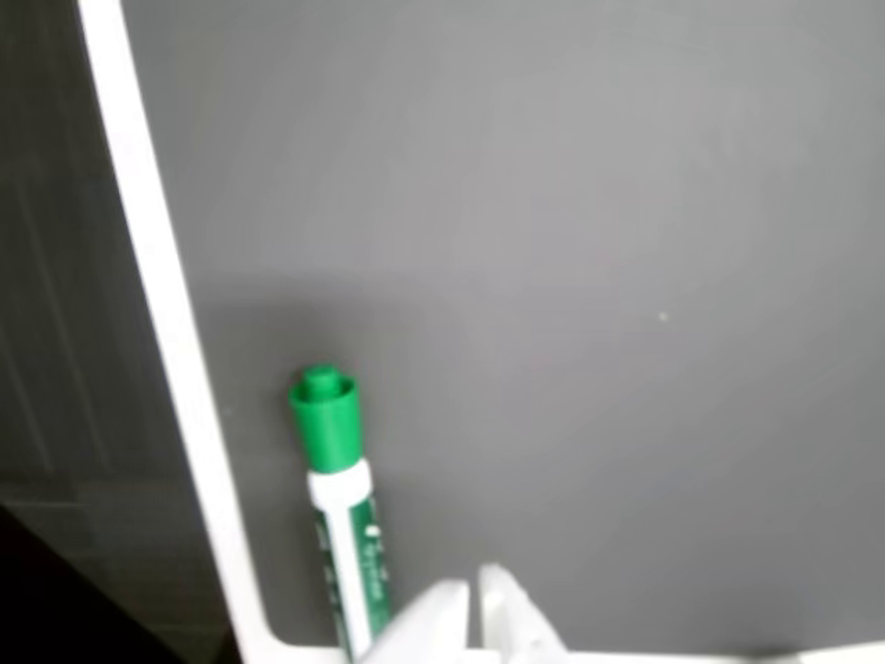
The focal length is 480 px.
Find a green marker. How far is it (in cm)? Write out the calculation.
Location: (324, 400)
Edges: (317, 517), (374, 505)
Apparent size = √((374 - 317)² + (517 - 505)²) = 58 px
Physical size ≈ 1.5 cm
Distance from the camera = focal length · physical size / apparent size = 480 · 1.5 / 58 = 12.4 cm
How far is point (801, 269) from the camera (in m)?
0.116
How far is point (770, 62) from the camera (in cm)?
10.2
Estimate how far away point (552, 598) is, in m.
0.154
